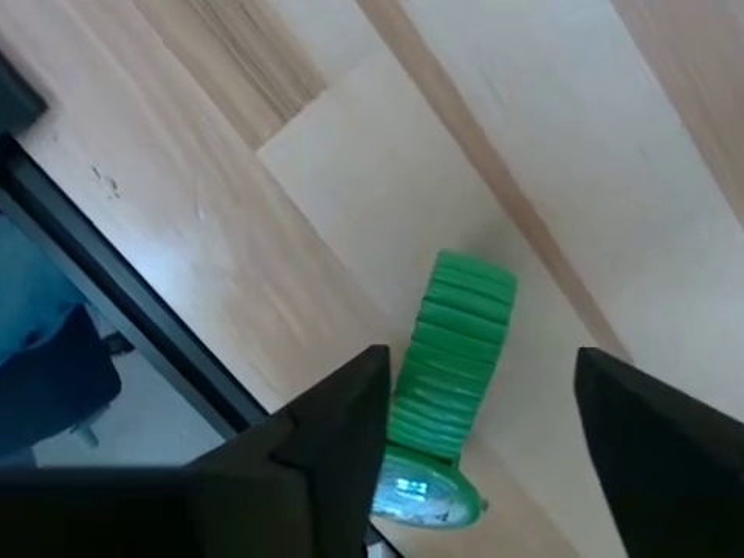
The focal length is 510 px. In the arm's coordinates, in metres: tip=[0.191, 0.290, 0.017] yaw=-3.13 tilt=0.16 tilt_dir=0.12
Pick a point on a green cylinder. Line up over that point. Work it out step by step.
Green cylinder: pixel (451, 372)
Where the gripper would land: (486, 366)
Error right in the picture ≈ -0.008 m
Error up in the picture ≈ -0.002 m
Picture right, in the arm's axes = (cos(yaw), sin(yaw)) = (cos(-3.13), sin(-3.13)) = (-1.000, -0.012)
Picture up, in the arm's axes = (-sin(yaw), cos(yaw)) = (0.012, -1.000)
Move = error right × picture right + error up × picture up = -0.008 × (-1.000, -0.012) + (-0.002) × (0.012, -1.000) = (0.008, 0.002) m
Goal = tip + move = (0.191, 0.290) + (0.008, 0.002) = (0.199, 0.292) m
Length of the move = √(0.008² + 0.002²) = 0.008 m
Lined up to begin with (within 0.02 m)? 0.008 < 0.02, so yes
